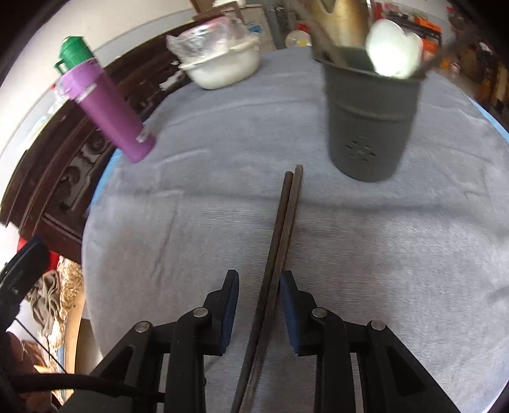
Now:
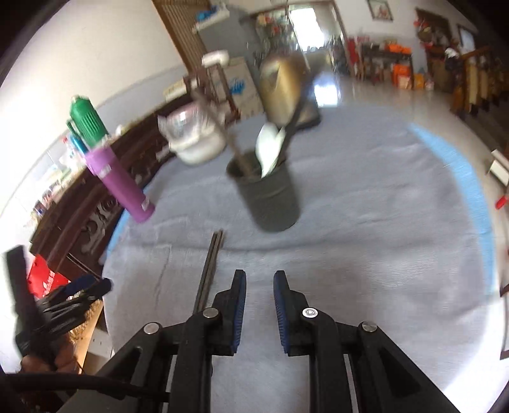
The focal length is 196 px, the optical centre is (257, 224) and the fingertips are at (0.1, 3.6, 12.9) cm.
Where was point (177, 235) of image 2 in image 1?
[189, 176]
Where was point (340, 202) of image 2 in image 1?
[438, 157]
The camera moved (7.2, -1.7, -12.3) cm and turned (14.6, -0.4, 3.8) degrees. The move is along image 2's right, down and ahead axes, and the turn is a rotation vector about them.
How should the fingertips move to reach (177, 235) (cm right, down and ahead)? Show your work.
Match in image 1: (189, 176)
Lens distortion: too large to triangulate
Depth ~ 34.7 cm
Right of the camera ~ -15.0 cm
Down from the camera ~ 2.2 cm
Offset = (right, down, depth) - fingertips = (-15.0, 2.2, 34.7) - (0.1, 3.6, 12.9) = (-15.1, -1.4, 21.8) cm
Is that point where the fingertips would close? no
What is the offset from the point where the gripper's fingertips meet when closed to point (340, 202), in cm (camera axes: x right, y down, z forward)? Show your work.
Match in image 1: (438, 157)
Lens distortion: too large to triangulate
Depth ~ 27.3 cm
Right of the camera ~ 12.5 cm
Down from the camera ~ -3.3 cm
Offset = (right, down, depth) - fingertips = (12.5, -3.3, 27.3) - (0.1, 3.6, 12.9) = (12.4, -6.9, 14.4) cm
Is that point where the fingertips would close? no
